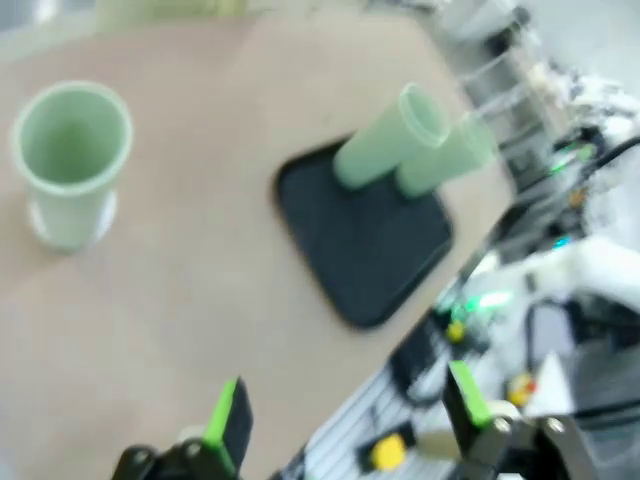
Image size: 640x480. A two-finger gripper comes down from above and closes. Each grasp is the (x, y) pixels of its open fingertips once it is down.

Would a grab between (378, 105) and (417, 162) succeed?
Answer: Yes

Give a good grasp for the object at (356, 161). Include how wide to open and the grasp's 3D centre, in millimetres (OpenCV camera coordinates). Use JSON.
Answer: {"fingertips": [[382, 102], [421, 158]], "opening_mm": 90, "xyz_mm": [109, -152, 457]}

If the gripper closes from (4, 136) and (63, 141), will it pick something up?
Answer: Yes

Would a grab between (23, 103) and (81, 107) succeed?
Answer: No

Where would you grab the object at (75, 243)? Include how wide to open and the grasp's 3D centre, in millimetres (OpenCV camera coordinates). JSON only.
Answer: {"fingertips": [[10, 166], [117, 200]], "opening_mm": 90, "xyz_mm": [-181, -45, 211]}

